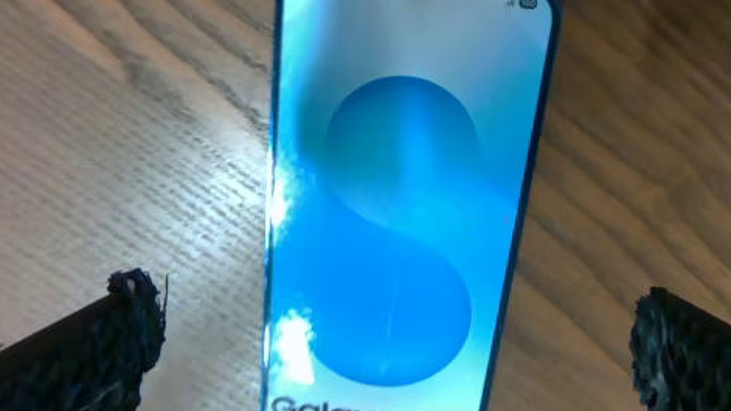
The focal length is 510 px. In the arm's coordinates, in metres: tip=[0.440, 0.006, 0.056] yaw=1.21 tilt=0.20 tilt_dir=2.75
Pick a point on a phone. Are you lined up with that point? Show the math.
Phone: pixel (413, 48)
Spot straight below the gripper: (390, 211)
Gap right in the image: about 0.006 m
Gap up in the image: about 0.047 m
Image right, in the arm's axes = (cos(yaw), sin(yaw)) = (cos(1.21), sin(1.21)) = (0.353, 0.936)
Image up, in the arm's axes = (-sin(yaw), cos(yaw)) = (-0.936, 0.353)
Move = gap right * image right + gap up * image up = 0.006 * (0.353, 0.936) + 0.047 * (-0.936, 0.353) = (-0.042, 0.022) m
Goal = tip + move = (0.440, 0.006) + (-0.042, 0.022) = (0.398, 0.028) m
Length of the move = sqrt((-0.042)^2 + 0.022^2) = 0.047 m
Lined up (within 0.02 m)? 0.047 >= 0.02, so no
